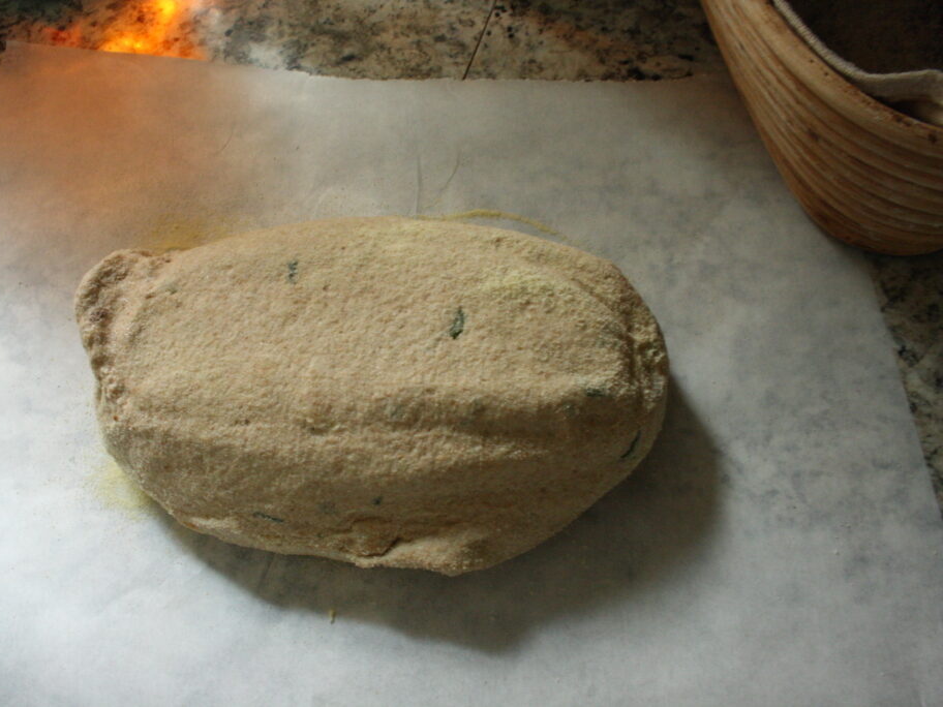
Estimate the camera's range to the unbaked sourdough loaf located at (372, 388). It's roughly 45.5 cm from the lens.
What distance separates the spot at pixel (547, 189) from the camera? Depth: 56.3 cm.
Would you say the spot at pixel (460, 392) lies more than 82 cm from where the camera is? No.
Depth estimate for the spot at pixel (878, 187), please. About 49.9 cm.
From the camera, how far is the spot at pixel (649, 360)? Around 48.1 cm.
